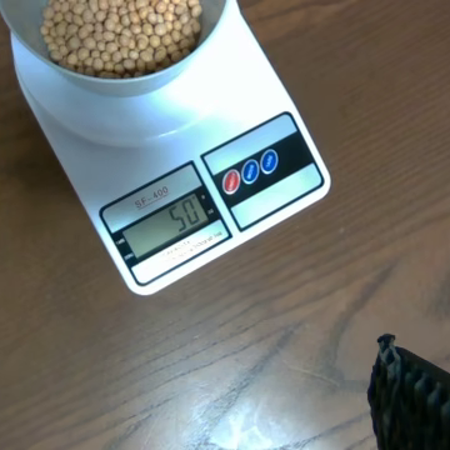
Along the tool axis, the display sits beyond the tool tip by 16 centimetres.
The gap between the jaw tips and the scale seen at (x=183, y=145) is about 18 centimetres.
